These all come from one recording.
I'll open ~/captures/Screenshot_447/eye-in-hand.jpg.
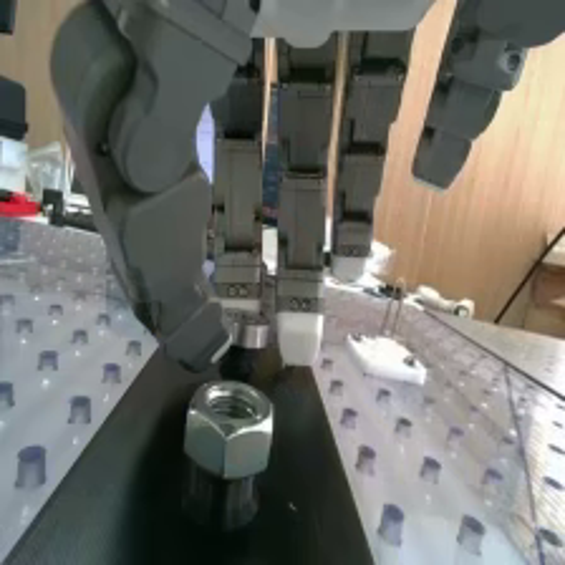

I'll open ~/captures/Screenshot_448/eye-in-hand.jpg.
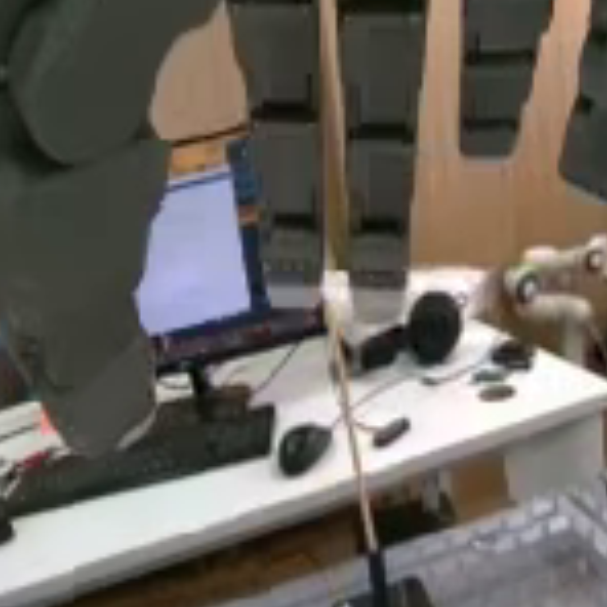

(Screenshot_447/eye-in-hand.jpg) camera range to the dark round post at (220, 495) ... 3 in.
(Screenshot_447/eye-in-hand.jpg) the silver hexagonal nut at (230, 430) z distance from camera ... 3 in.
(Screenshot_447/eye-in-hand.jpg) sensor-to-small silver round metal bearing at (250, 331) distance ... 6 in.
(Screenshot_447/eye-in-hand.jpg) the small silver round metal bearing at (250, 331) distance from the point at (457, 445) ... 4 in.
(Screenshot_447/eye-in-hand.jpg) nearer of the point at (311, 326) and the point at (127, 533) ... The point at (127, 533).
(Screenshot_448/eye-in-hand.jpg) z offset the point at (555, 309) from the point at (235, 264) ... 55 in.
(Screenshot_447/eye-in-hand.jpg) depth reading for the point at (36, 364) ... 5 in.
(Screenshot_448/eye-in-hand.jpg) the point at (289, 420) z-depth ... 38 in.
